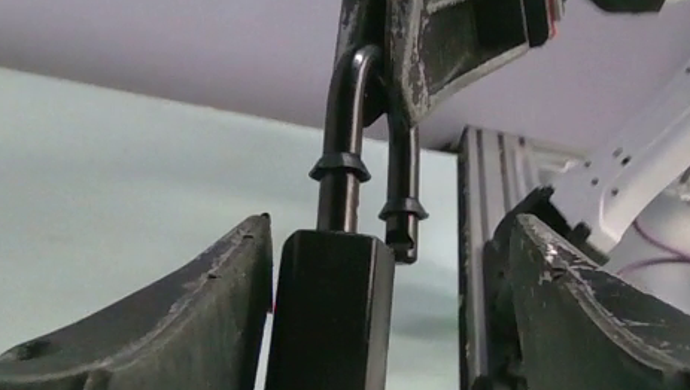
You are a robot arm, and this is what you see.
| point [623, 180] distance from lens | 48.6 centimetres. |
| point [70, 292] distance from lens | 58.9 centimetres. |
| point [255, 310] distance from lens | 12.3 centimetres. |
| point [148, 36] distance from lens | 82.7 centimetres. |
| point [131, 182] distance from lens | 69.8 centimetres. |
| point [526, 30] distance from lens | 20.5 centimetres. |
